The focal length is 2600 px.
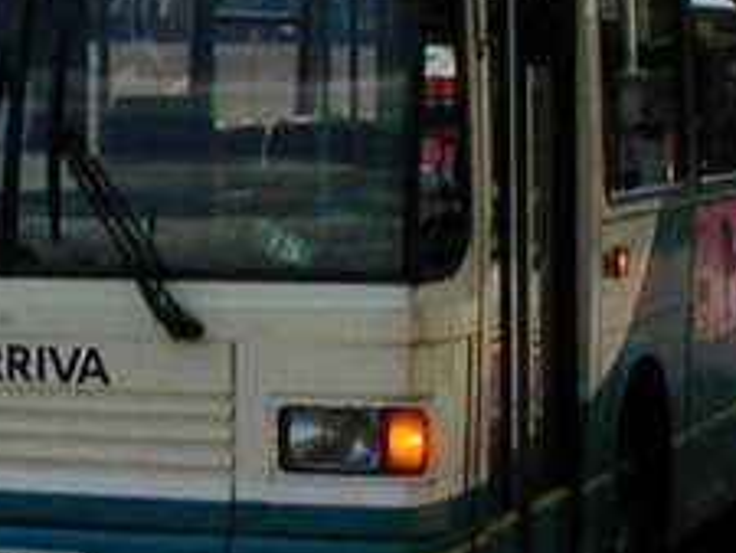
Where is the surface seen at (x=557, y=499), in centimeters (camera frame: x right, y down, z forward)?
(57, 66, 778)

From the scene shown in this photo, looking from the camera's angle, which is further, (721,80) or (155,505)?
(721,80)

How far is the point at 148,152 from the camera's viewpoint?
22.6 ft

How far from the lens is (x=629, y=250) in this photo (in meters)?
8.40

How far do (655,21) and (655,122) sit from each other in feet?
1.15

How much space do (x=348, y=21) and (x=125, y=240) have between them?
82cm

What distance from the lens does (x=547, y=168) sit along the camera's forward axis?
774 centimetres

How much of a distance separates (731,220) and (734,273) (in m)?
0.21

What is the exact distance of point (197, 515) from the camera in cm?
679

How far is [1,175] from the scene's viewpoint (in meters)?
7.02

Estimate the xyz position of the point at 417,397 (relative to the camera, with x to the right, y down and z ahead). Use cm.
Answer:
(13, 31, 664)

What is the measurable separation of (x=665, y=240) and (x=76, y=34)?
8.60ft

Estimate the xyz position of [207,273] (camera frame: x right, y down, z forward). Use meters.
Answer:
(-0.41, -0.01, 6.81)

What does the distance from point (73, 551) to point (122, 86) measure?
1.22 m

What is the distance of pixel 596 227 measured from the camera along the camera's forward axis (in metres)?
8.01

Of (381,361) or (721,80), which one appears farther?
(721,80)

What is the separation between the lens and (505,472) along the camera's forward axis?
24.0ft

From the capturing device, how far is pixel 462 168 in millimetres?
6899

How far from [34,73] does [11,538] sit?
1.23 meters

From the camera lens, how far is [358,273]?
6696mm
